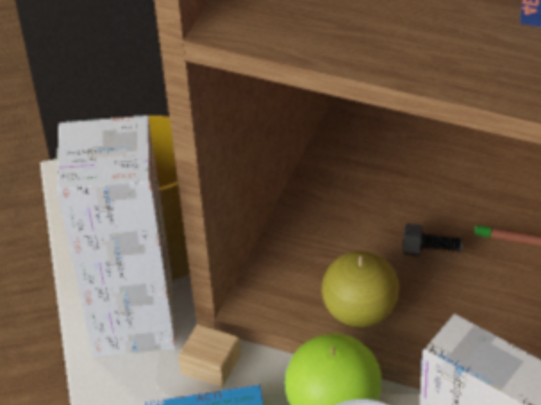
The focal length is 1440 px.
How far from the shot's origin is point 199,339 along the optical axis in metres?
1.171

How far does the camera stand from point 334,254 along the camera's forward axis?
1239 mm

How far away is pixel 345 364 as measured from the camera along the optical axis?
1.095 meters

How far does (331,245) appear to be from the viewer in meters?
1.246

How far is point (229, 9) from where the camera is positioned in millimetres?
998

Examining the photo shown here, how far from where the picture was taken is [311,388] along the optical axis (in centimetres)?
109.3

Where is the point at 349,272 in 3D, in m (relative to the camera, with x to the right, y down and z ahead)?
(0.063, 0.056, 1.150)

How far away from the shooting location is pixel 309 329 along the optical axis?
118.4cm

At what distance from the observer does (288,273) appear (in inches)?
48.28

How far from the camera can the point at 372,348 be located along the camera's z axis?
1.167 metres
